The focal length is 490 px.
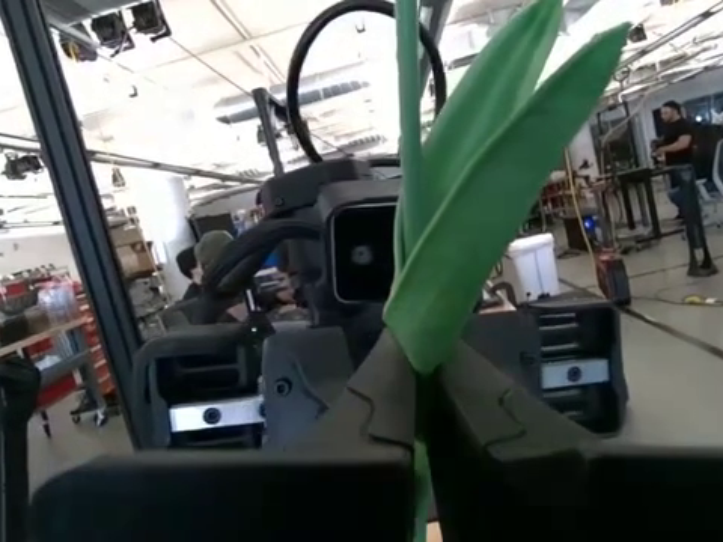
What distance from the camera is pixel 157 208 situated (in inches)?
198.37

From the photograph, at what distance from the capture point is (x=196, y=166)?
516.0 centimetres

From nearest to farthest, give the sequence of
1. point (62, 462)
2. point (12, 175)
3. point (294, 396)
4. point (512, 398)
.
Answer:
point (512, 398) → point (294, 396) → point (62, 462) → point (12, 175)

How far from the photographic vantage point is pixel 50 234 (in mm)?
4664

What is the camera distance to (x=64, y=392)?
390.3cm

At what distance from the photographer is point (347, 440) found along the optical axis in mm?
59

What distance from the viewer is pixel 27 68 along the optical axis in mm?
499

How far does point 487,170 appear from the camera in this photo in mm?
81

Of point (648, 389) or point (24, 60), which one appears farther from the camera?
point (648, 389)

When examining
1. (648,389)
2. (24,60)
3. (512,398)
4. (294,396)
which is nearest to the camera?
(512,398)

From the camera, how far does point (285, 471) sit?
3.4 cm

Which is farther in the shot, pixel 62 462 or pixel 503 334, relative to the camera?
pixel 62 462

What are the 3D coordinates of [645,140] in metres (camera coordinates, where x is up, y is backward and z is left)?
(1.330, -4.917, -2.897)

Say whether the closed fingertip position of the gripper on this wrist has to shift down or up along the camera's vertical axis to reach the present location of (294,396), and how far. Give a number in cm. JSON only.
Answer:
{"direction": "down", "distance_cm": 2.4}

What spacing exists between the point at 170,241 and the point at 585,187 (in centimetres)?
438.7

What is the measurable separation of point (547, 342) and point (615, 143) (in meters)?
5.585

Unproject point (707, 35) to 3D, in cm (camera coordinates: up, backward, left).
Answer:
(234.4, -476.9, -343.8)

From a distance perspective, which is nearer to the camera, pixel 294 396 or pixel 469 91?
pixel 469 91

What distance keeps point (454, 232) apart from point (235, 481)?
60mm

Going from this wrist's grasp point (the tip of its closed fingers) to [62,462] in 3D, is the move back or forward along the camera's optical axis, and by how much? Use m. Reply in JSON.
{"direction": "forward", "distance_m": 3.392}

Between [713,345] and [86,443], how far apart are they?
440.6 centimetres

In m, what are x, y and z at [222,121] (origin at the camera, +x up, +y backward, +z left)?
(1.634, -5.252, 1.519)

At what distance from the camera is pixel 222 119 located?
524.4 cm

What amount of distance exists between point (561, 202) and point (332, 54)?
2846 millimetres

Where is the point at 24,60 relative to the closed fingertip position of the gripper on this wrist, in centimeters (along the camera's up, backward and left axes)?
(23.7, -38.8, 36.2)

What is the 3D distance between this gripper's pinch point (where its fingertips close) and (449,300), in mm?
28

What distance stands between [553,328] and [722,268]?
4.896 m
